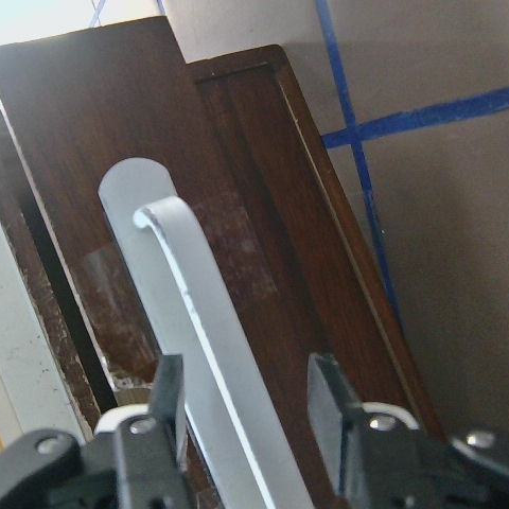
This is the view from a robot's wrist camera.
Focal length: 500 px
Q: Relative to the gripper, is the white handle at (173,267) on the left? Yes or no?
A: yes
